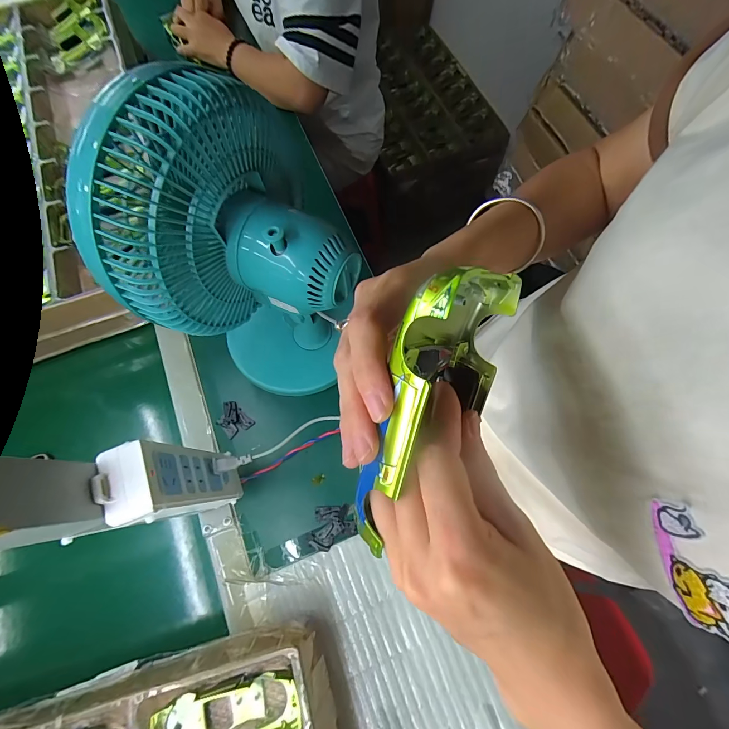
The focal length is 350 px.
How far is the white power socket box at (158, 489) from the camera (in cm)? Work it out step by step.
Edges: (92, 490), (236, 459)
Actual size ≈ 13.6 cm
Size in pixels = sqrt((236 - 92)^2 + (490 - 459)^2) = 147 px
Depth = focal length * actual size / size in pixels = 350 * 13.6 / 147 = 32.4 cm
